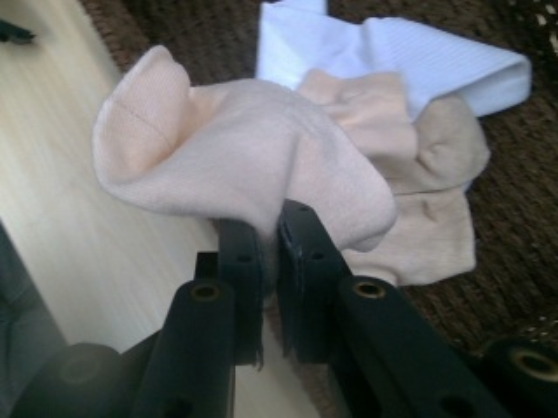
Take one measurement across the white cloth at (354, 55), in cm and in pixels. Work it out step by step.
Real size ≈ 19.0 cm
Endpoints: (261, 31), (524, 99)
Size in the image = √((524 - 261)² + (99 - 31)²) = 272 px
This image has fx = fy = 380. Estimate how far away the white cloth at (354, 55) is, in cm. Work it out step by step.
Distance from the camera = focal length × real size / size in the image = 380 × 19.0 / 272 = 26.5 cm
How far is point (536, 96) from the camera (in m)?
0.269
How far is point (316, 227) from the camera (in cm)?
9.2
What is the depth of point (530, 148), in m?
0.269
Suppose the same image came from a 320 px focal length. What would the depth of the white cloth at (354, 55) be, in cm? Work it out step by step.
Distance from the camera = focal length × real size / size in the image = 320 × 19.0 / 272 = 22.4 cm
